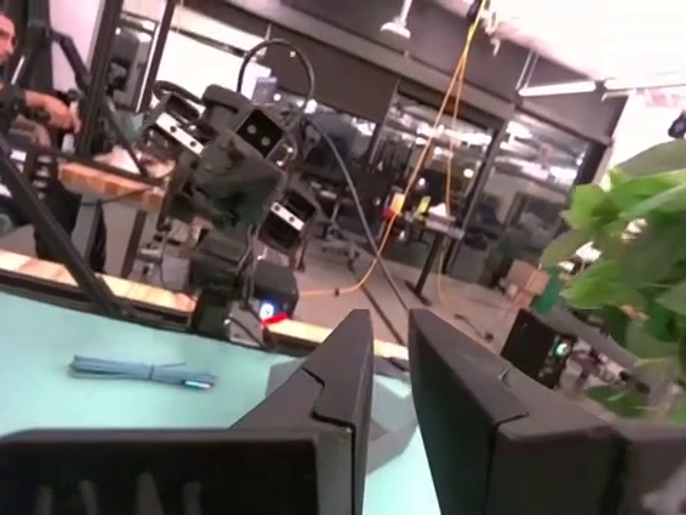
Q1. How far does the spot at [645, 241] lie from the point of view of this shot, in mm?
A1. 211 millimetres

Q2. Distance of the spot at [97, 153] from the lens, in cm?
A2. 175.5 centimetres

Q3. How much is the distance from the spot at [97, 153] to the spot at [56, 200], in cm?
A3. 29.3 centimetres

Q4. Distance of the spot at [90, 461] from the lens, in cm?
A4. 3.4 centimetres

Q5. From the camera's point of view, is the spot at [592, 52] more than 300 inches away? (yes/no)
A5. no

